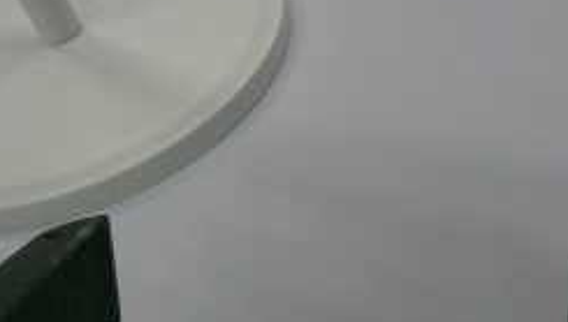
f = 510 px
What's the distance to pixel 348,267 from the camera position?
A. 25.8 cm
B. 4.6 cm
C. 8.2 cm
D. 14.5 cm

D.

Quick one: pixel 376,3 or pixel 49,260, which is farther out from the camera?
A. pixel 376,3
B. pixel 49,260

A.

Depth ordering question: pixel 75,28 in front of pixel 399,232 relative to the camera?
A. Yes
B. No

B.

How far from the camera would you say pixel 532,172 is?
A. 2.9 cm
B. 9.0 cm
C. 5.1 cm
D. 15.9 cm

D.

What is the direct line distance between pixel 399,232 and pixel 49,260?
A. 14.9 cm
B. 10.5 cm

B.

